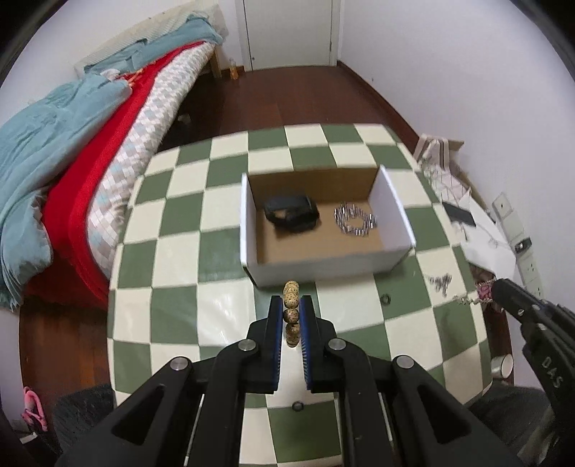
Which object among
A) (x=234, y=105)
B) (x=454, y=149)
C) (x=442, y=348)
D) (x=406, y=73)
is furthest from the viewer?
(x=234, y=105)

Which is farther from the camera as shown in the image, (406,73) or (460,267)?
(406,73)

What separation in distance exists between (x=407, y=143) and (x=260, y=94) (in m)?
1.066

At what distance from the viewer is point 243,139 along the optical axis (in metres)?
0.395

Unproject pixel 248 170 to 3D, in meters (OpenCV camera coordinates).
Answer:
(-0.068, -0.123, 0.352)

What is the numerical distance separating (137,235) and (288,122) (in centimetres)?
110.3

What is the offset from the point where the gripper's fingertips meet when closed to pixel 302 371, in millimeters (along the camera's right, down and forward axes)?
(15, 106, 84)

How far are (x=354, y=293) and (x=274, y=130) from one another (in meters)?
0.342

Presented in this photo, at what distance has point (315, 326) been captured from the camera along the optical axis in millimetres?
88

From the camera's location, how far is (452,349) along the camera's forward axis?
8.21 inches

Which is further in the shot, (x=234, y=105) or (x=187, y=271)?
(x=234, y=105)

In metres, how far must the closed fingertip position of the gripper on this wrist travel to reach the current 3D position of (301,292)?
0.128

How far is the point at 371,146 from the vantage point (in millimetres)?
379

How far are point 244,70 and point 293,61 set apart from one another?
1.596ft

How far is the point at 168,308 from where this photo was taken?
248mm

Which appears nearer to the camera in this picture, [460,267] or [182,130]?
[460,267]

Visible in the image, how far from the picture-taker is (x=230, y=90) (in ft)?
4.643

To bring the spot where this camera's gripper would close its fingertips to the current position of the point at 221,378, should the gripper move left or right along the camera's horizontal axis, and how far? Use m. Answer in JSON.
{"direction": "left", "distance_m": 0.021}

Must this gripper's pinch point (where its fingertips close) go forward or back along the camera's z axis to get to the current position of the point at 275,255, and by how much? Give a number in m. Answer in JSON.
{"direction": "forward", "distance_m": 0.148}

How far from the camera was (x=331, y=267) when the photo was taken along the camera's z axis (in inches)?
8.89

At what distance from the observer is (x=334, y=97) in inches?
50.93

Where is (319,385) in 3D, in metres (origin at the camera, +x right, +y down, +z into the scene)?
(0.010, 0.048, 0.063)

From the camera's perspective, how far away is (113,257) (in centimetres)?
32.4

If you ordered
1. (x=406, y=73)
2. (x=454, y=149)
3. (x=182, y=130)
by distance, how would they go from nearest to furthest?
(x=454, y=149) → (x=406, y=73) → (x=182, y=130)

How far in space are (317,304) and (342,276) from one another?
0.045 meters

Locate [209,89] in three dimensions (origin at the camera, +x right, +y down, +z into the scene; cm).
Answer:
(-68.3, -132.8, 146.8)
